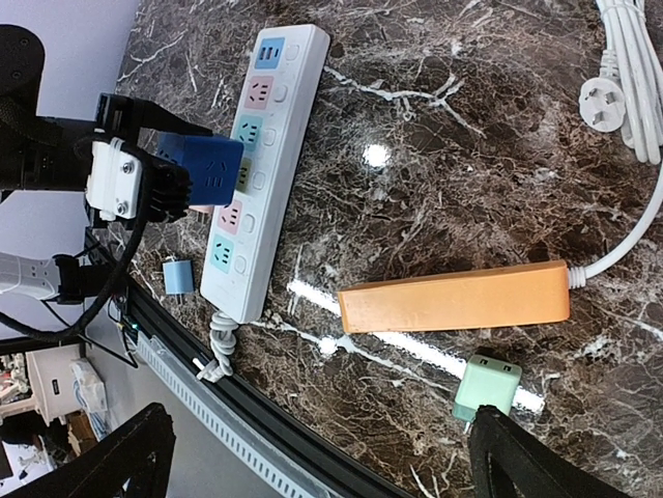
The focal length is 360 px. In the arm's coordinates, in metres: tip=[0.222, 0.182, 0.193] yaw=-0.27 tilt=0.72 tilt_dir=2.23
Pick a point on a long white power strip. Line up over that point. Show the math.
Long white power strip: at (288, 56)
Going straight down, the gripper lands at: (452, 327)
Offset right in the image ~ -0.147 m
Offset up in the image ~ 0.224 m
Image right, in the arm's axes = (cos(yaw), sin(yaw)) = (cos(-0.27), sin(-0.27)) = (0.964, -0.267)
Image up, in the arm's axes = (-sin(yaw), cos(yaw)) = (0.267, 0.964)
Move = offset right * image right + offset up * image up = -0.147 * (0.964, -0.267) + 0.224 * (0.267, 0.964) = (-0.082, 0.255) m
Goal = tip + move = (0.222, 0.182) + (-0.082, 0.255) = (0.140, 0.437) m
Distance to move = sqrt((-0.082)**2 + 0.255**2) = 0.268 m
Already lined up (within 0.02 m)? 0.268 >= 0.02, so no
